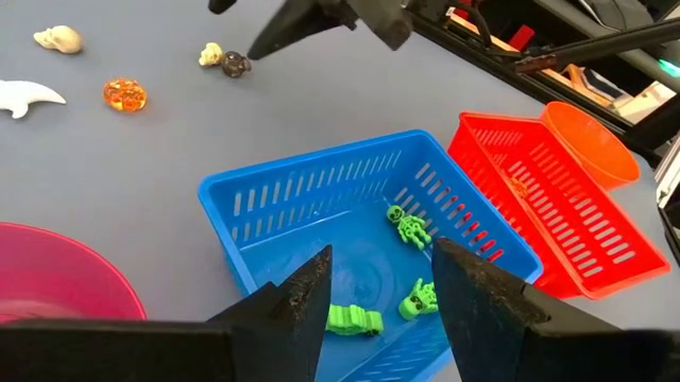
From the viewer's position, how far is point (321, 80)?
12.70 inches

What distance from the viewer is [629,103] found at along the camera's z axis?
0.594 m

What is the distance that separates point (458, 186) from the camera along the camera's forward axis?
0.215 meters

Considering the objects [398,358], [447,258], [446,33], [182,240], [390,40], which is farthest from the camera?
[446,33]

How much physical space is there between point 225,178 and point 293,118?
140 mm

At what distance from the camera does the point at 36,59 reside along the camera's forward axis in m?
0.218

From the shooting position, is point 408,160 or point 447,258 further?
point 408,160

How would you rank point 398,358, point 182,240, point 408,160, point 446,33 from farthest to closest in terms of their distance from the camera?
point 446,33 > point 408,160 > point 182,240 > point 398,358

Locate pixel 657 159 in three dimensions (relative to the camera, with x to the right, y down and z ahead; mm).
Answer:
(448, -50, 485)

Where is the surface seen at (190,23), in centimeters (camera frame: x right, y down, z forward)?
(-13.4, -15.1, 30.1)

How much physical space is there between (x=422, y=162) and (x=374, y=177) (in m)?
0.034

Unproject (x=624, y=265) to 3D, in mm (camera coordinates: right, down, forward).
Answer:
(213, 54, 258)

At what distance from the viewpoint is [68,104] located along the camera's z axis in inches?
8.17

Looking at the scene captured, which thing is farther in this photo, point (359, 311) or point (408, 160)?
point (408, 160)

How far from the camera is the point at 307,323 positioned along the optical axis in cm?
7.1

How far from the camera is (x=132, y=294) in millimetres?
119

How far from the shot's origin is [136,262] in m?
0.169

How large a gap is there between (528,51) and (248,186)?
491 millimetres

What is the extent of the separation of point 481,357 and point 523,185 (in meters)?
0.291

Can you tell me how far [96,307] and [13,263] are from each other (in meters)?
0.032

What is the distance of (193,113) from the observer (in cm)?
24.0

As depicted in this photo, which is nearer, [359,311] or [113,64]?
[359,311]

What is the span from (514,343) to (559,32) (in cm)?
87.2
